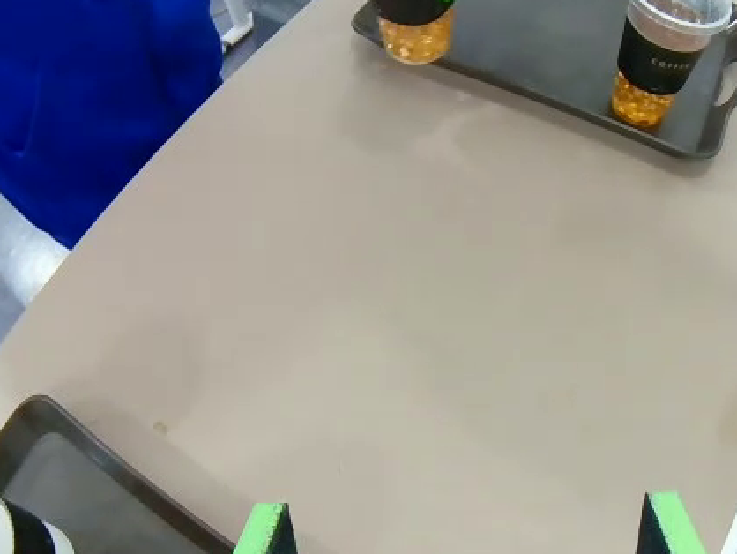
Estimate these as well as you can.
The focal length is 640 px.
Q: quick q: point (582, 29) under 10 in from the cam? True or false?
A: false
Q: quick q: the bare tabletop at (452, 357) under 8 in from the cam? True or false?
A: false
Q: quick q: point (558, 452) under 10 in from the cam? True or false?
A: false
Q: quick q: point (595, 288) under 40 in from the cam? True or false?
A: true
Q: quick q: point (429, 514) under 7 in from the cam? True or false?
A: false
